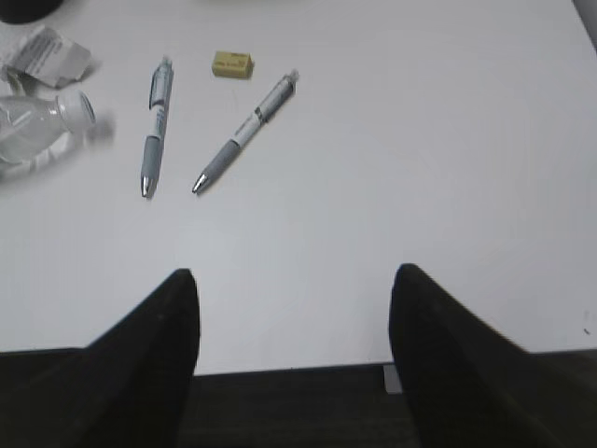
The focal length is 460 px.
Operator: Tell me if the surface at x=209, y=210 is nearer to the camera than 20 cm. Format: JSON
Robot: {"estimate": false}
Operator: need distance the surface at x=159, y=122 to the surface at x=197, y=209
Answer in centimetres. Format: JSON
Robot: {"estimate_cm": 8.9}
Operator: Could you estimate how far the surface at x=281, y=321 is from the camera (centimetres)? Format: JSON
Robot: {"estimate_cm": 31.7}
Operator: How much distance separates the camera from the surface at x=241, y=189 (centimetres)? Format: JSON
Robot: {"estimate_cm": 36.6}
Operator: Range to the surface at x=175, y=21 (centimetres)? Format: JSON
Robot: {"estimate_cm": 45.5}
Operator: In this picture, how far from the camera is the surface at x=197, y=209 (centimetres)? Format: JSON
Robot: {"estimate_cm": 35.9}
Operator: Is the surface at x=513, y=245 nearer than 40 cm to the camera or not? Format: JSON
Robot: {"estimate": true}
Operator: Checking: how far is the surface at x=159, y=122 from my camera right now (centimetres)? Format: JSON
Robot: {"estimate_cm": 39.1}
